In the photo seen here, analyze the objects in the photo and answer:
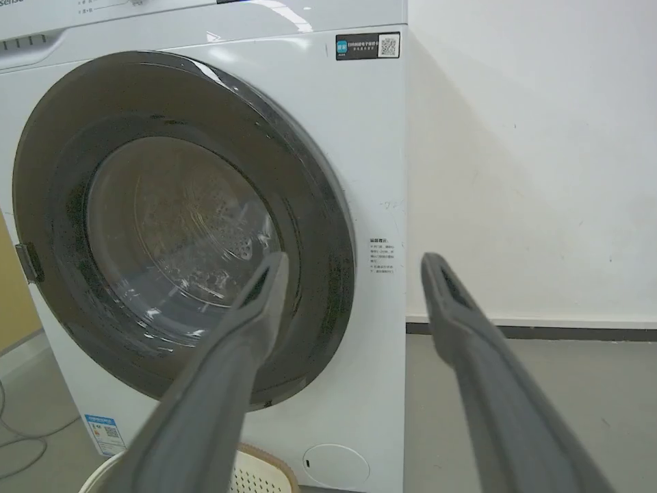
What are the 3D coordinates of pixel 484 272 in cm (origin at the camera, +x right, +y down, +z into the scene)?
(43.6, 7.2, 91.4)

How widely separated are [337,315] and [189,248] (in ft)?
0.87

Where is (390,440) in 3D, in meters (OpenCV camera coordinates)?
(0.098, 0.307, 0.520)

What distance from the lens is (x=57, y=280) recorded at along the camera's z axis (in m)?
0.51

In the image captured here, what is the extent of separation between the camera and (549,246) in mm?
859

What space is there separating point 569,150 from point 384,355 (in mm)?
711

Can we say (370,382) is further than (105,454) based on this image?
No

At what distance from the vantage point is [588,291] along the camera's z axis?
0.88 meters

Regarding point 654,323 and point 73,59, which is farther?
point 654,323

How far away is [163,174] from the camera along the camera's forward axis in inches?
18.60

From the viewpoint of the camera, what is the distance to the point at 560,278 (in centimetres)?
88.1

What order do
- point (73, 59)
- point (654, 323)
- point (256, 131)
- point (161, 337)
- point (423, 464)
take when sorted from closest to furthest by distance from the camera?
point (256, 131), point (73, 59), point (161, 337), point (423, 464), point (654, 323)

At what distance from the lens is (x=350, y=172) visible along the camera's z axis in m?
0.39

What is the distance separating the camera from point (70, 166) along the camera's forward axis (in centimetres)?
44.4

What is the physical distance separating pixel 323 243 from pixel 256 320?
0.30 meters

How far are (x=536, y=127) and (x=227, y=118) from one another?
0.75m

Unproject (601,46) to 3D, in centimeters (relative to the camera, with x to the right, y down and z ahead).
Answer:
(61.3, -45.1, 68.9)

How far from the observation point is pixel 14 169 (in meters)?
0.45

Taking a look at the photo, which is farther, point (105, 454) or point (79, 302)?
point (105, 454)

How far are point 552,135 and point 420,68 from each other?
14.13 inches

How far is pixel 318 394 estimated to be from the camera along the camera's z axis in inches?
20.25

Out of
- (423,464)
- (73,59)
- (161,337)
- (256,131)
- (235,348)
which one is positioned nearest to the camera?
(235,348)

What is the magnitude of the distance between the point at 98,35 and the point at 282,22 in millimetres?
230
